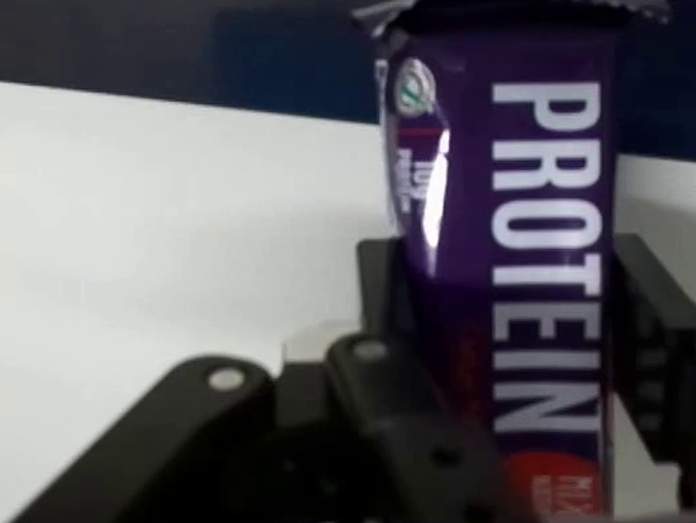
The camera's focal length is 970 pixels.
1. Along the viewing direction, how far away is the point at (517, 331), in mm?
153 mm
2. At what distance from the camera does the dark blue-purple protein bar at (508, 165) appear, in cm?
14.6 cm
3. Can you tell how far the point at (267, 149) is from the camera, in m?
0.205 m
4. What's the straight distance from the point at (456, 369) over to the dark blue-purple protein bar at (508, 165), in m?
0.033 m
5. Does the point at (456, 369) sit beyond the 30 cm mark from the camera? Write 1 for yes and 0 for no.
0
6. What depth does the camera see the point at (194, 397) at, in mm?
118 mm
